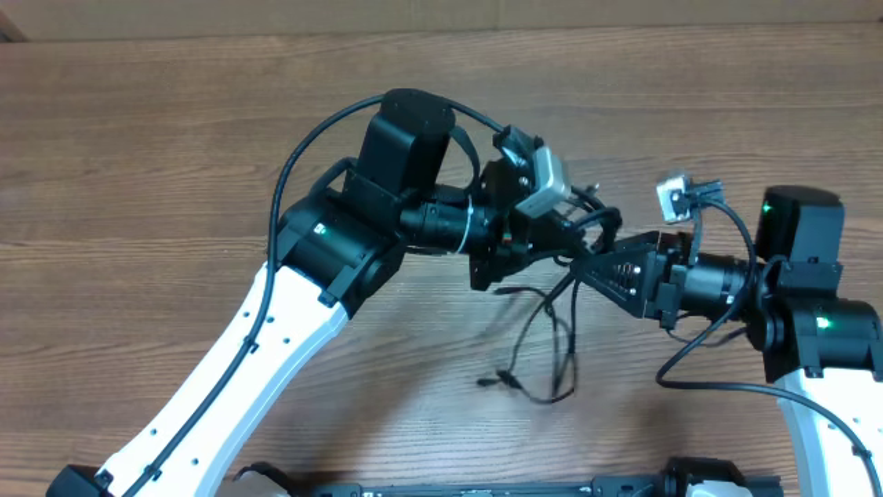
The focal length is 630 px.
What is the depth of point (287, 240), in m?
0.445
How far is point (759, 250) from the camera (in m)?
0.550
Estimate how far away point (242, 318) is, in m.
0.427
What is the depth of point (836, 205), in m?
0.502
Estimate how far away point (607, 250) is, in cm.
62.9
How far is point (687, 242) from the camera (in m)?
0.600
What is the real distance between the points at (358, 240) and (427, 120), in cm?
9.9
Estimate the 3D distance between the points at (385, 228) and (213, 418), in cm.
18.0
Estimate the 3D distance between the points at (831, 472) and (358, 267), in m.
0.357
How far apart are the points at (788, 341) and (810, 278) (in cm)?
7.3
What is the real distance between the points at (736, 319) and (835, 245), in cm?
10.5
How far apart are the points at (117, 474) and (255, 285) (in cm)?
14.2
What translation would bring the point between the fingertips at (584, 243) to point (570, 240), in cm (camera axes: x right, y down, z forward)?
-1.6, -0.2, -1.8
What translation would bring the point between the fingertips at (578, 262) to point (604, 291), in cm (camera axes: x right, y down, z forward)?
2.0, 2.7, -2.4
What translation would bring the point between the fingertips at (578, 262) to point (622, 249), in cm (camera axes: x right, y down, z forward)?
4.2, -1.4, -0.6
